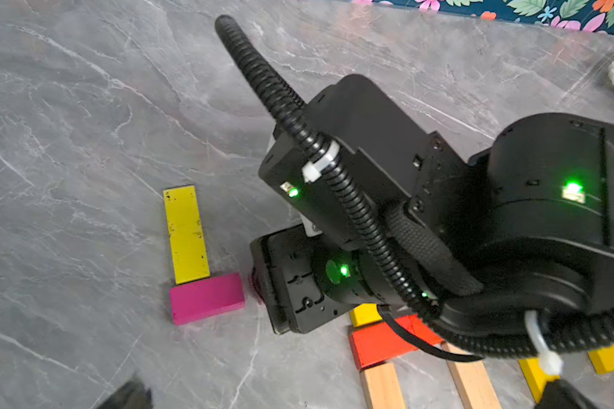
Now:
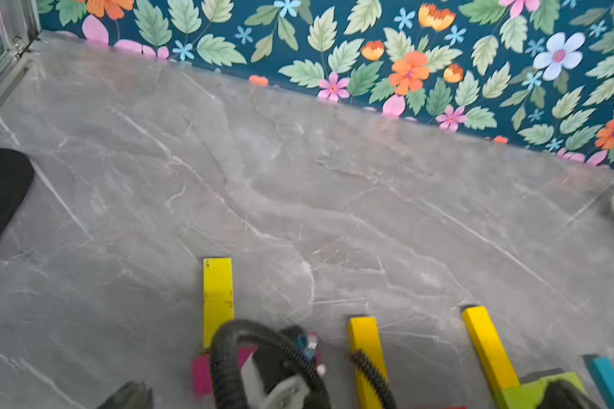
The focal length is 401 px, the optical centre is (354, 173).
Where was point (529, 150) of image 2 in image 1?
[520, 23]
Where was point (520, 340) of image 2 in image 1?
hidden
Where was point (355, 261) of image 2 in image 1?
hidden
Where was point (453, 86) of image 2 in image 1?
out of view
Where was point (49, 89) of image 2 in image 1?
out of view
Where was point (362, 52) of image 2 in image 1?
out of view
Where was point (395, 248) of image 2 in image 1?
hidden
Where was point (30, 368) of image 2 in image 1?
out of view
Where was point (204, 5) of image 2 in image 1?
out of view
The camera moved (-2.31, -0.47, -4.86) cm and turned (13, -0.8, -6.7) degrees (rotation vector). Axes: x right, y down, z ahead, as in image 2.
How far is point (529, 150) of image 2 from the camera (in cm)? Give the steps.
In image 1: (520, 23)
Lens distortion: small, but non-square pixels can throw off triangulation
Depth by eye ≈ 82.5 cm
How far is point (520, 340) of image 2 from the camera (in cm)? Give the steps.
In image 1: hidden, so can't triangulate
Depth by eye ≈ 50.6 cm
